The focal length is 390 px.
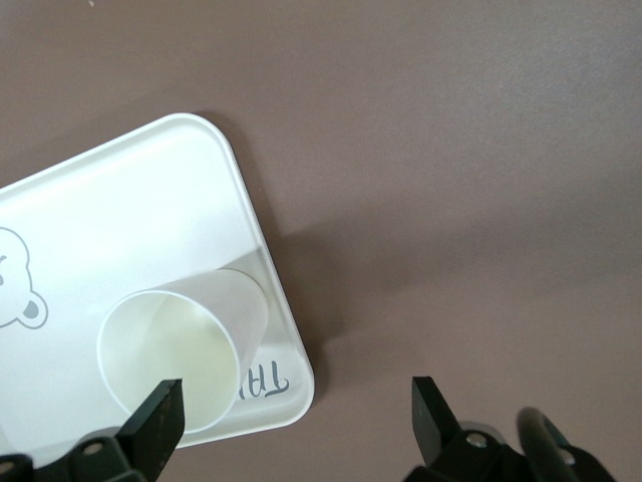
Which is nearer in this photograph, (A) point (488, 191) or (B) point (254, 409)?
(A) point (488, 191)

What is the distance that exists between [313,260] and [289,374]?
8.3 cm

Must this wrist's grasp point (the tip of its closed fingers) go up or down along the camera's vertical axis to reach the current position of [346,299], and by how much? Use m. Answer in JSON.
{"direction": "up", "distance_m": 0.022}

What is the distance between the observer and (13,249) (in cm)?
29.1

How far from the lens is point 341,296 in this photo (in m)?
0.260

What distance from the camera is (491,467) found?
3.68 inches

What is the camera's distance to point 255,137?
0.251 meters

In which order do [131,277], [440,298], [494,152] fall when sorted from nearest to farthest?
[494,152], [440,298], [131,277]

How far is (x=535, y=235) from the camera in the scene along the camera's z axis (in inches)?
9.21

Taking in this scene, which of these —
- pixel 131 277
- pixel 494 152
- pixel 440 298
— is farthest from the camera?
pixel 131 277

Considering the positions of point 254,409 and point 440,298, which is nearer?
point 440,298

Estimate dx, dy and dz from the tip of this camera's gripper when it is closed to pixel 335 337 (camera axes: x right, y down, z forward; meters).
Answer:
(0.019, 0.005, 0.102)

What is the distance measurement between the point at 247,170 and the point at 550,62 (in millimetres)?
190

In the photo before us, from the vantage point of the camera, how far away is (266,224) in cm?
26.0

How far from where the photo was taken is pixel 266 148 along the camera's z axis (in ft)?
0.824

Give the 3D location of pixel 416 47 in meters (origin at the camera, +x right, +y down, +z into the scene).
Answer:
(0.055, -0.115, 0.227)

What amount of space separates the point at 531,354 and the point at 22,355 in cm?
38.1

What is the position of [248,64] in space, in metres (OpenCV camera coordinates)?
(-0.047, -0.112, 0.244)

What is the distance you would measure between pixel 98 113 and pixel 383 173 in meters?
0.199

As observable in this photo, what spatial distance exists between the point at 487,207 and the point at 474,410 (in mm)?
136

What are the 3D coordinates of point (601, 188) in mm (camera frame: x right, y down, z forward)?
(162, -32, 224)

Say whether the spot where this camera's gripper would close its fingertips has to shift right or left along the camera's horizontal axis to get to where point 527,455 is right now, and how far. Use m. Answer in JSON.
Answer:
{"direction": "right", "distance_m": 0.065}

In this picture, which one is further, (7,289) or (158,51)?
(7,289)

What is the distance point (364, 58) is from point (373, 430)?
0.810ft

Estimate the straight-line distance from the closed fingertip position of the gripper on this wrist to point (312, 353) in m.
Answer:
0.109

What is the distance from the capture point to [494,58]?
0.221 metres

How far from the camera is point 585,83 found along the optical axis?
8.50 inches
